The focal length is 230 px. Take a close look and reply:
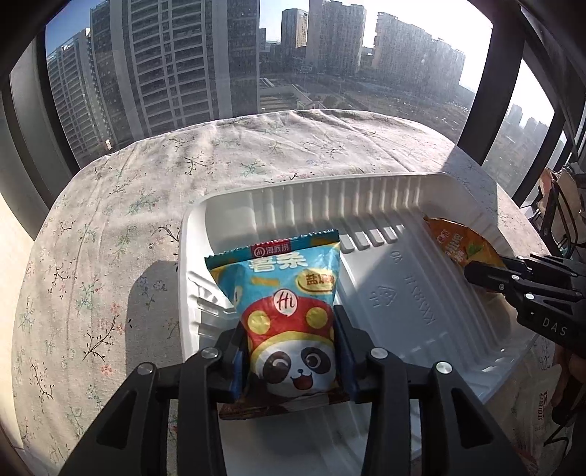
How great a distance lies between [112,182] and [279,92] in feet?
1.042

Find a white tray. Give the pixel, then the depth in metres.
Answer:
(366, 190), 0.155 metres

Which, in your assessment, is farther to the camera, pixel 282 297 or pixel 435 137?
pixel 435 137

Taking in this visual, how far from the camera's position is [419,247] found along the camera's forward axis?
0.147 metres

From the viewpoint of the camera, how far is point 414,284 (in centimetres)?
12.9

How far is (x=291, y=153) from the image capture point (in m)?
0.213

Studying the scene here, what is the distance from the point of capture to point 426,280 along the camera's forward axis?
5.17 inches

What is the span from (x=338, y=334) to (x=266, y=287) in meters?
0.032

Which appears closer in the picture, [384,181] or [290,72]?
[384,181]

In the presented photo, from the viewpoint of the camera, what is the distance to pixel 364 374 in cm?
6.2

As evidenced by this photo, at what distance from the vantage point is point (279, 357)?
6.9 cm

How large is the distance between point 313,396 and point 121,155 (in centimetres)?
34.9

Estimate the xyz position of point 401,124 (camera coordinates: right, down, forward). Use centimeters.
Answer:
(17.9, -21.4, 29.7)

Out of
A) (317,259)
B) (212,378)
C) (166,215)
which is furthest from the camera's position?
(166,215)

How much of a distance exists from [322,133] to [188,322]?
0.822ft

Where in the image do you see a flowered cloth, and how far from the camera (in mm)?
(110,205), 165 mm

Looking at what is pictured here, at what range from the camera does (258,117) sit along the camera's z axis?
270 millimetres

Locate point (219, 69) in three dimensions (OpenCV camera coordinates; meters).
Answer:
(-0.126, -0.315, 0.272)

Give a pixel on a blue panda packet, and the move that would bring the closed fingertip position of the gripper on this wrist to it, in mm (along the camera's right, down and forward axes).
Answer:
[289, 304], offset (-1, -17, -52)

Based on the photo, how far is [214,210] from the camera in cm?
13.3
